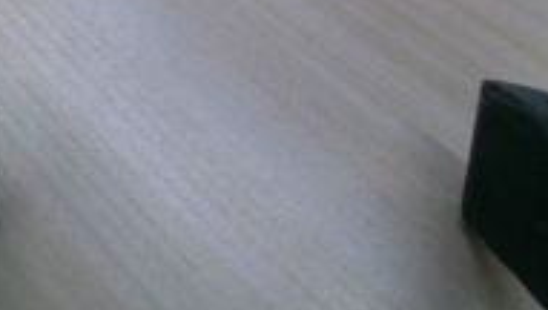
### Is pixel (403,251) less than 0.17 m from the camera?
Yes.

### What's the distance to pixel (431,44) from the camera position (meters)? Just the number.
0.123

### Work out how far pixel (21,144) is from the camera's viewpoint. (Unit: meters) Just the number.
0.104

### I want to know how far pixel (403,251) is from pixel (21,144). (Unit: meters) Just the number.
0.066

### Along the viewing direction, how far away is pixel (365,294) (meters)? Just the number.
0.103

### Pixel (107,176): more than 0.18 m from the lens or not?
No.

